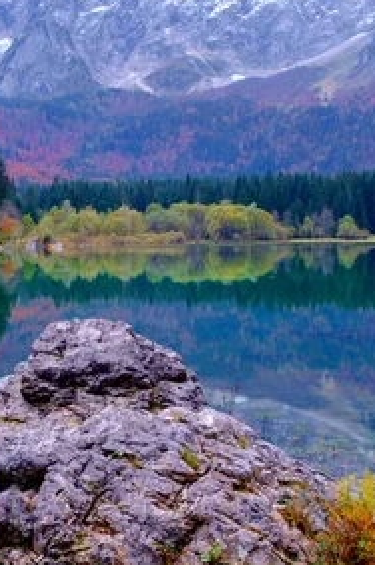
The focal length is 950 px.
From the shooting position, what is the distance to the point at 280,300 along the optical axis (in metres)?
51.5

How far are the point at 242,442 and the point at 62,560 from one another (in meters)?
3.75

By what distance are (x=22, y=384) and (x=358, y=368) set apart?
577 inches

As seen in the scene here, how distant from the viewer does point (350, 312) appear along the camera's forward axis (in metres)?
45.6

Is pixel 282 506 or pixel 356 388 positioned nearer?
pixel 282 506

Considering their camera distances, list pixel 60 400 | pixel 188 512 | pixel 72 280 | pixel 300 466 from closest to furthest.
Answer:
pixel 188 512 → pixel 300 466 → pixel 60 400 → pixel 72 280

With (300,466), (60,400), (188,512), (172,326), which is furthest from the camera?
(172,326)

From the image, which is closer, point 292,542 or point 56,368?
point 292,542

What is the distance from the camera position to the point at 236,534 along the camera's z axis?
10980mm

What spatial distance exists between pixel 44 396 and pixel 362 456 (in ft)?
20.2

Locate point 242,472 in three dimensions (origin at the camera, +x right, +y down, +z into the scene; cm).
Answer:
(72, 248, 1229)

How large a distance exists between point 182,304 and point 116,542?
38.7m

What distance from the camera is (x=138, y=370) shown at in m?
16.3

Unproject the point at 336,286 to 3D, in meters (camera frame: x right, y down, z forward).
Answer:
(9.60, 0.31, 61.93)

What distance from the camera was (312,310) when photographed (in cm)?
4629

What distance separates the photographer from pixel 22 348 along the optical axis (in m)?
33.3

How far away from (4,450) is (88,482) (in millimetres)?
1826

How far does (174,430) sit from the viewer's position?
12.7 metres

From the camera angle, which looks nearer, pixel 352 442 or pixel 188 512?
pixel 188 512

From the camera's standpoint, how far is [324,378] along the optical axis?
90.3 feet

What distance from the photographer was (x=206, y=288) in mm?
59959

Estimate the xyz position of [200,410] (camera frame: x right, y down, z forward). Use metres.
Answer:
(0.21, 2.10, 15.50)

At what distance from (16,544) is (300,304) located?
127ft
